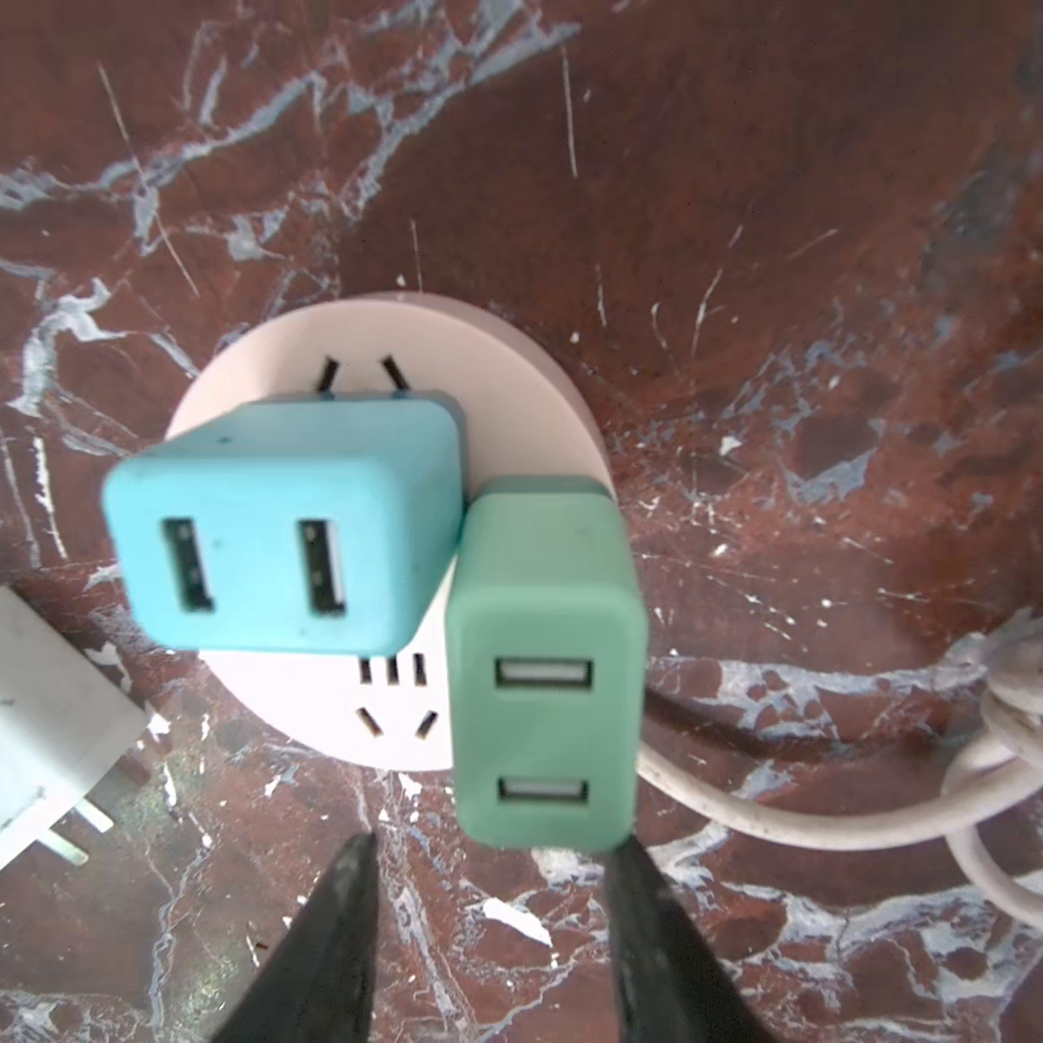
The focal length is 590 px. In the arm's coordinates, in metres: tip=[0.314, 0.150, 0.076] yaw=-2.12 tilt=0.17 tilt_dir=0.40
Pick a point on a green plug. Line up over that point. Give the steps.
Green plug: at (543, 606)
Spot straight below the gripper: (513, 627)
Offset right in the picture: about 0.008 m
Offset up in the picture: about 0.046 m
Picture right, in the arm's axes = (cos(yaw), sin(yaw)) = (cos(-2.12), sin(-2.12)) = (-0.522, -0.853)
Picture up, in the arm's axes = (-sin(yaw), cos(yaw)) = (0.853, -0.522)
Move = offset right * picture right + offset up * picture up = 0.008 * (-0.522, -0.853) + 0.046 * (0.853, -0.522) = (0.035, -0.031) m
Target = tip + move = (0.314, 0.150) + (0.035, -0.031) = (0.349, 0.119) m
Distance to move = sqrt(0.035^2 + (-0.031)^2) = 0.047 m
Lined up before the move (within 0.02 m)? 0.047 >= 0.02, so no
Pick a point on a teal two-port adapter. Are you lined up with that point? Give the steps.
Teal two-port adapter: at (282, 523)
Spot straight below the gripper: (513, 627)
Offset right in the picture: about -0.023 m
Offset up in the picture: about 0.055 m
Picture right, in the arm's axes = (cos(yaw), sin(yaw)) = (cos(-2.12), sin(-2.12)) = (-0.522, -0.853)
Picture up, in the arm's axes = (-sin(yaw), cos(yaw)) = (0.853, -0.522)
Move = offset right * picture right + offset up * picture up = -0.023 * (-0.522, -0.853) + 0.055 * (0.853, -0.522) = (0.059, -0.009) m
Target = tip + move = (0.314, 0.150) + (0.059, -0.009) = (0.373, 0.141) m
Distance to move = sqrt(0.059^2 + (-0.009)^2) = 0.060 m
Lined up (within 0.02 m)? 0.060 >= 0.02, so no
